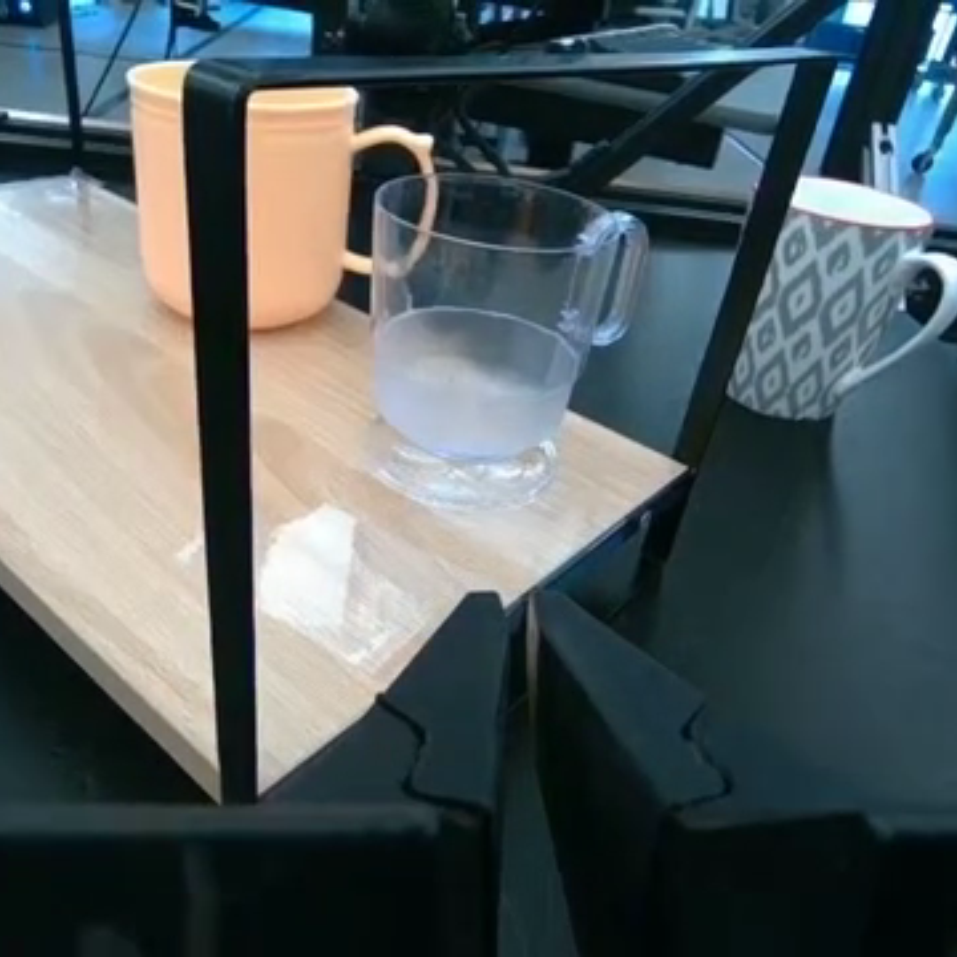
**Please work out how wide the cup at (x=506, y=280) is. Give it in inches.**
2.9 inches

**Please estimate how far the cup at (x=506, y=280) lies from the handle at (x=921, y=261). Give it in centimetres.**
25.2 centimetres

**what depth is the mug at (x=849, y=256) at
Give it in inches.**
15.2 inches

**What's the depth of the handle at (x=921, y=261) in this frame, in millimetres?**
387 millimetres

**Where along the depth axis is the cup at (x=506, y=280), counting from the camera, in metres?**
0.239 metres

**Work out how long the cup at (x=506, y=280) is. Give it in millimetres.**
109 millimetres

